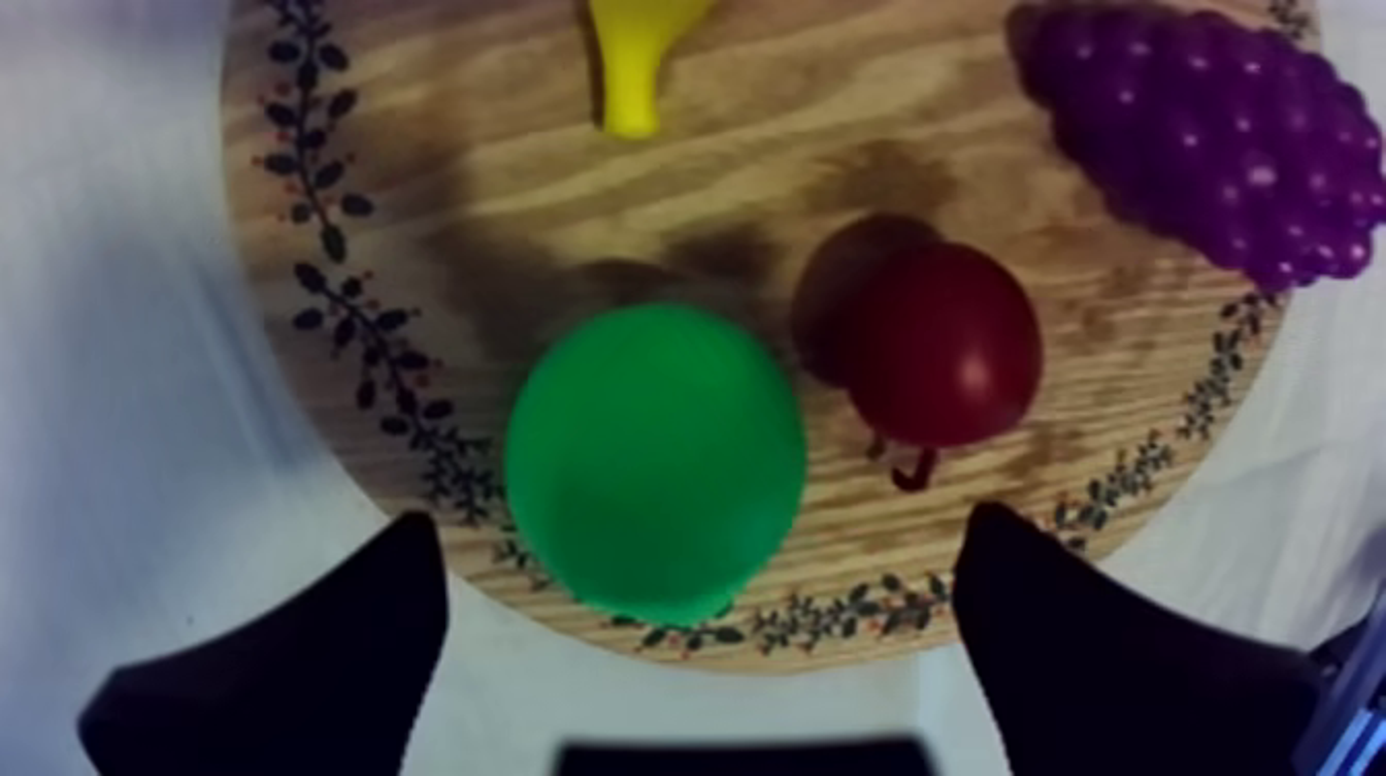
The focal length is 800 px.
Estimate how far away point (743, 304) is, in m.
0.206
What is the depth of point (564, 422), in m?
0.161
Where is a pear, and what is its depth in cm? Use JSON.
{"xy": [652, 459], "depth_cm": 15.7}
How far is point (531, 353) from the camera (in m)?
0.199
